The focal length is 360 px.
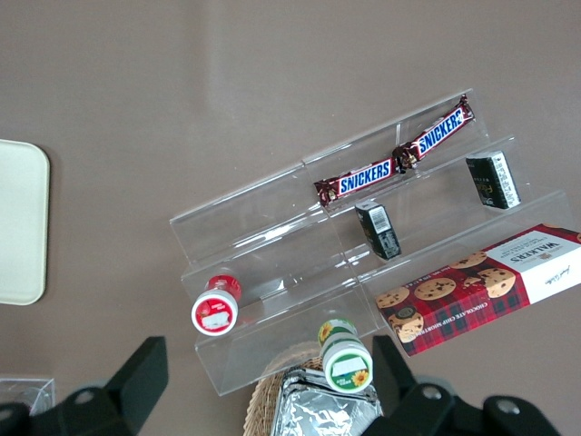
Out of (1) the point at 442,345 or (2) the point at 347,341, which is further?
(1) the point at 442,345

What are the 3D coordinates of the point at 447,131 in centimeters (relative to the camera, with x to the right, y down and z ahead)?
(21.7, -12.1, 52.0)

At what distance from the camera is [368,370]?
1.118 feet

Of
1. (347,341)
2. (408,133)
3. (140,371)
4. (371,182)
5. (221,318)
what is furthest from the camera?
(408,133)

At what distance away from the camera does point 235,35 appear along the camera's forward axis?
539mm

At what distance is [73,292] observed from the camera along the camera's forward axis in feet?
1.88

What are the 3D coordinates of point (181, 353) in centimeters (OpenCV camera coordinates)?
(-19.1, 23.0, 60.0)

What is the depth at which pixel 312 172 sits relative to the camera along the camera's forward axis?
0.57 meters

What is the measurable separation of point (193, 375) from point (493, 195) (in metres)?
0.54

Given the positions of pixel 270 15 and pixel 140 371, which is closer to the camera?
pixel 140 371

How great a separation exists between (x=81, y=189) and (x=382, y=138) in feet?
1.55

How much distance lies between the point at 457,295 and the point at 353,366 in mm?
130

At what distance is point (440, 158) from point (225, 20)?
1.276 feet

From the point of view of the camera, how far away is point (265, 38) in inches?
21.28

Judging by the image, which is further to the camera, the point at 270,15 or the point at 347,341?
the point at 270,15

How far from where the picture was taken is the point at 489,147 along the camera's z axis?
0.51 metres

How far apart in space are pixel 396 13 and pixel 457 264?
38.5 cm

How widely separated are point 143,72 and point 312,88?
0.25 m

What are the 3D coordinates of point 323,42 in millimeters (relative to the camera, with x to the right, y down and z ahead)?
(42, -262, 546)

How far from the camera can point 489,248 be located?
440mm

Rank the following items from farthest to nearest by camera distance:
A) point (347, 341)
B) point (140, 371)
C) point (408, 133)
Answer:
point (408, 133)
point (347, 341)
point (140, 371)

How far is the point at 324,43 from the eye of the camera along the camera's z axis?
1.792ft

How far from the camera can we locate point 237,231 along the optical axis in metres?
0.57
